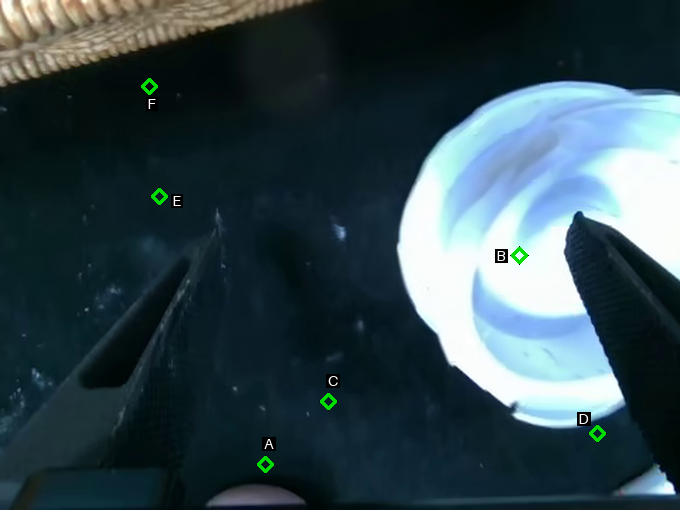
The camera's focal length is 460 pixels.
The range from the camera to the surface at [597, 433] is 19.6 cm.
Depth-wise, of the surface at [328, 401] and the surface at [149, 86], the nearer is the surface at [149, 86].
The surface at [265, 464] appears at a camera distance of 19.1 cm.
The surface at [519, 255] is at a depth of 13.3 cm.
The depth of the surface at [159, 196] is 14.7 cm.
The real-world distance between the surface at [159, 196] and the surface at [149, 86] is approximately 3.3 cm.
